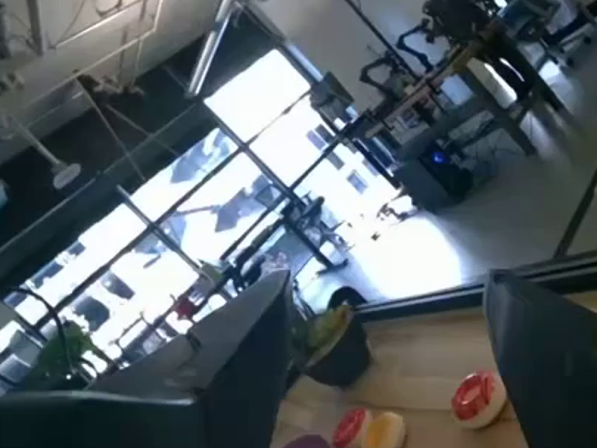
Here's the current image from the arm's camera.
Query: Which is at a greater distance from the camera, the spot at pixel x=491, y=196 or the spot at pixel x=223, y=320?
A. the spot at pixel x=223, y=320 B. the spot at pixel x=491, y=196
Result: B
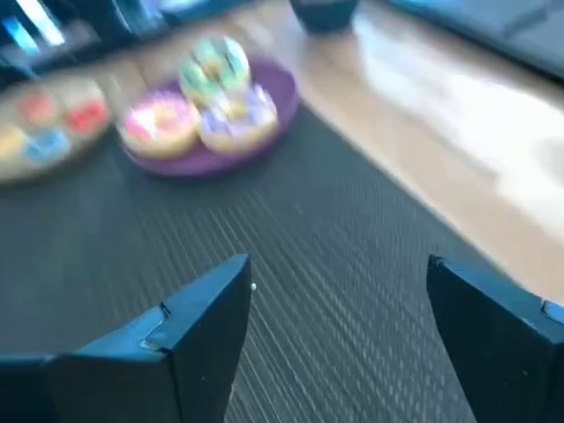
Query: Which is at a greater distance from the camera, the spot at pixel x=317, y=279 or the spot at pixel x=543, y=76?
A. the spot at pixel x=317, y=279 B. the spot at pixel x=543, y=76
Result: B
